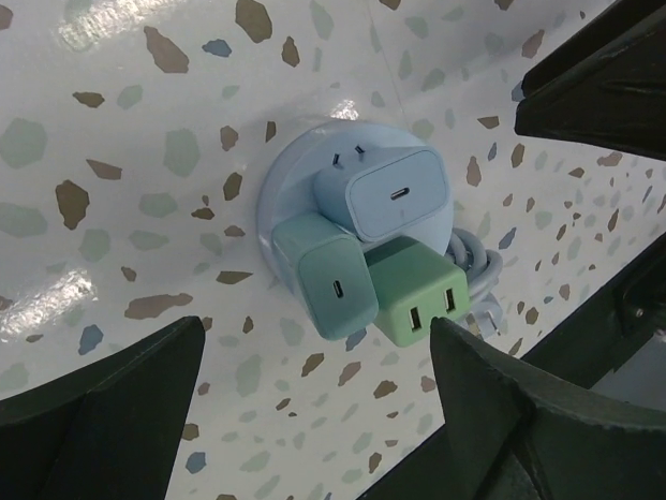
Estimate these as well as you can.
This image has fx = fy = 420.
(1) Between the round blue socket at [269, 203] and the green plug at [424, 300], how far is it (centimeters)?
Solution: Measured in 3D, the distance from the green plug at [424, 300] to the round blue socket at [269, 203] is 8 cm.
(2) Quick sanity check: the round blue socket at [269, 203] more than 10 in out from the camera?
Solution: no
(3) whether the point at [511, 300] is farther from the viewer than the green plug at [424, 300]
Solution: yes
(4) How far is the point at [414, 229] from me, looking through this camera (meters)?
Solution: The point at [414, 229] lies at roughly 0.21 m from the camera.
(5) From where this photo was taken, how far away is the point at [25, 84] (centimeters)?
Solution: The point at [25, 84] lies at roughly 16 cm from the camera.
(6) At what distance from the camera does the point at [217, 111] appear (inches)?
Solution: The point at [217, 111] appears at a camera distance of 7 in.
